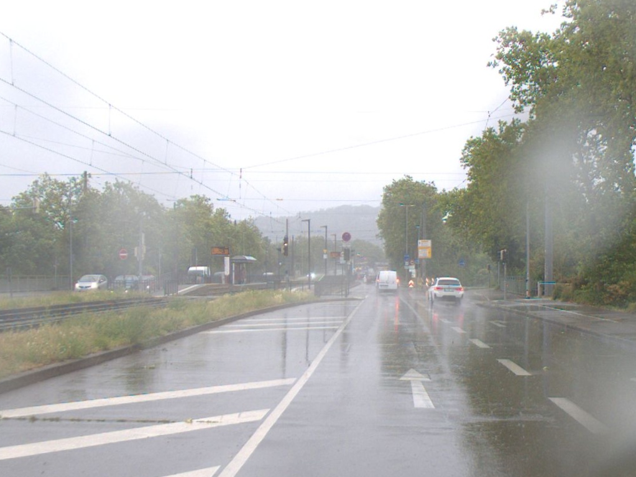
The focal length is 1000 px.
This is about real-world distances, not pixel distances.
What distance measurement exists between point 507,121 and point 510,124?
36 cm

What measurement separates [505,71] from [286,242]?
19.4 meters

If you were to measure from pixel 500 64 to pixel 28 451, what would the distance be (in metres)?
41.9

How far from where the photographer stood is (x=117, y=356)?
17740 millimetres

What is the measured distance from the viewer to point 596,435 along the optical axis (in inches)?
385

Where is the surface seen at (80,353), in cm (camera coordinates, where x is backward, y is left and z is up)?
(-1604, 368, -171)

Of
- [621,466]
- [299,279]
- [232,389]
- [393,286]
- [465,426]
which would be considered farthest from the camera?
[393,286]

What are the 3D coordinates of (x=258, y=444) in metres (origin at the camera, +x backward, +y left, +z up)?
(-9.13, 0.54, -1.78)

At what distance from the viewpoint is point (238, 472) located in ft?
25.4

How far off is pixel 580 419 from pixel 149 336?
38.4 feet

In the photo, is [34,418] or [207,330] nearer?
[34,418]

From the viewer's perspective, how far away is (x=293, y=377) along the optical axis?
14.8 meters

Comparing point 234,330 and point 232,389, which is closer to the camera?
point 232,389

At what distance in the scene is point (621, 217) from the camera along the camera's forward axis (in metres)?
45.8

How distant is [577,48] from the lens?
27.6 m

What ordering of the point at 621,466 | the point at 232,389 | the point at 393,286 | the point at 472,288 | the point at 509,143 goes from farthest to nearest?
the point at 393,286
the point at 472,288
the point at 509,143
the point at 232,389
the point at 621,466

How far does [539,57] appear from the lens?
151 ft

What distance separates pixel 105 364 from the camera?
1641 centimetres

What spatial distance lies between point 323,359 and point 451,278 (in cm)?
3731

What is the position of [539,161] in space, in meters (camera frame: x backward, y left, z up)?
(-47.85, -10.66, 3.56)

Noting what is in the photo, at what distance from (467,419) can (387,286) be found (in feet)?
214

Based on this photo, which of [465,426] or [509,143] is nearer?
[465,426]

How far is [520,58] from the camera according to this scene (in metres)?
45.9
